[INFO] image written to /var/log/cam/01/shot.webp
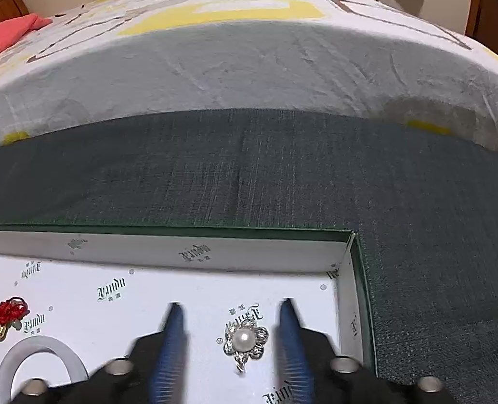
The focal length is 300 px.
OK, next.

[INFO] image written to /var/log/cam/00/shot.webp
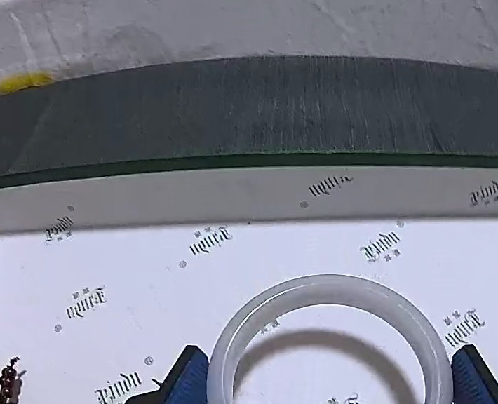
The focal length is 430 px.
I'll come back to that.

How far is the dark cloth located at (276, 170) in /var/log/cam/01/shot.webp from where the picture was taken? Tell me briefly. Estimated at 23.5 cm.
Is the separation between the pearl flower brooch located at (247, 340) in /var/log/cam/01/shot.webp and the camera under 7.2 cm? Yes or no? No
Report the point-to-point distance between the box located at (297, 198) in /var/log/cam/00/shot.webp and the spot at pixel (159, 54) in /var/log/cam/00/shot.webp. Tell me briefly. Roughly 24.6 cm.
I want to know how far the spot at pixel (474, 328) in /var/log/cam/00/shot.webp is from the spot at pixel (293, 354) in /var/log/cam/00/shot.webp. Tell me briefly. About 6.9 cm, straight-line.
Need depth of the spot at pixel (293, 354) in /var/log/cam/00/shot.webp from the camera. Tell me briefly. Depth: 14.3 cm.
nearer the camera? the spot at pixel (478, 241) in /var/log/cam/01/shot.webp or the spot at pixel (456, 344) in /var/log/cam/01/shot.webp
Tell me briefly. The spot at pixel (456, 344) in /var/log/cam/01/shot.webp, it seems.
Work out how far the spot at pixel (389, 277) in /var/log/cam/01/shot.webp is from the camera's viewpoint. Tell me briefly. 15.5 cm, roughly.
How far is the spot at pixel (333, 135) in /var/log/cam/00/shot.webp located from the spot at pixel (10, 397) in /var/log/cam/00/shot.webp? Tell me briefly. 22.1 cm or so.
